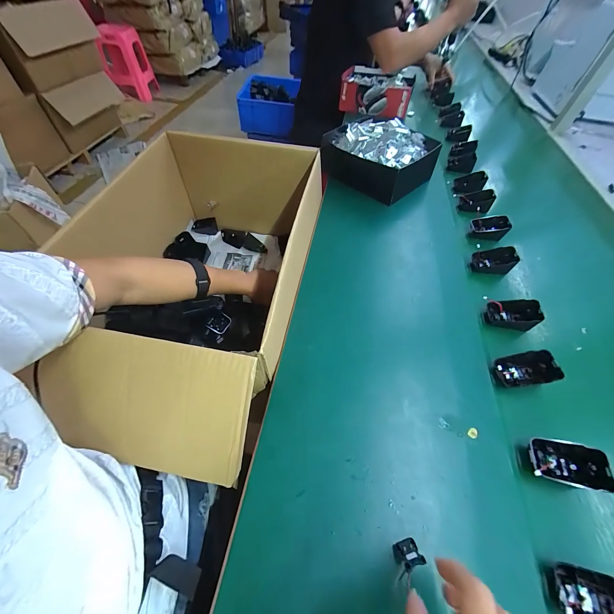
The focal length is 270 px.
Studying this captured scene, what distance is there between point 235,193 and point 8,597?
751mm

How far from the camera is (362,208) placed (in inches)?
24.71

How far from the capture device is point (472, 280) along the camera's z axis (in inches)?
20.08

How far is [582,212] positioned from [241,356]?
4.236ft

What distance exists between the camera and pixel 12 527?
21.8cm

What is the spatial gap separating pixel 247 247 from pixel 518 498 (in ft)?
2.367

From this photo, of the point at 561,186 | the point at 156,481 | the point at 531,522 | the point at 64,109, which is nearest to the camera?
the point at 531,522

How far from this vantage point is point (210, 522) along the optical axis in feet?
1.218

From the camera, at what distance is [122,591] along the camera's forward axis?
0.267 m

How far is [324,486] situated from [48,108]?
8.752 ft

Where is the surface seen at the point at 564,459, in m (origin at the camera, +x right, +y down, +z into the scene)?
(0.302, 0.179, 0.314)

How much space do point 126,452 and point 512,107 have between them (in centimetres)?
190.3

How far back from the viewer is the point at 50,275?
0.268m

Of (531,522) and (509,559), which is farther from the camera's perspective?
(531,522)

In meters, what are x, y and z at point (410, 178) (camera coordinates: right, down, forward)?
(0.235, -0.292, 0.609)

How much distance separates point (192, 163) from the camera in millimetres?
688

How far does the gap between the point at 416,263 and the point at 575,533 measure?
39.9cm

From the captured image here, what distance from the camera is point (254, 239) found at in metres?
0.740

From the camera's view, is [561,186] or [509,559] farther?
[561,186]

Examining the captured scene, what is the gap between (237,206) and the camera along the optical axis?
0.765 m

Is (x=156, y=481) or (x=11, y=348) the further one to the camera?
(x=156, y=481)

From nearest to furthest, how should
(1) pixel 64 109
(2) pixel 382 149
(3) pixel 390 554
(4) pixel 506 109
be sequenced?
(3) pixel 390 554
(2) pixel 382 149
(4) pixel 506 109
(1) pixel 64 109

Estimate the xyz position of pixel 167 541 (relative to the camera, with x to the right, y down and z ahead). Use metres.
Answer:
(-0.170, 0.287, 0.328)
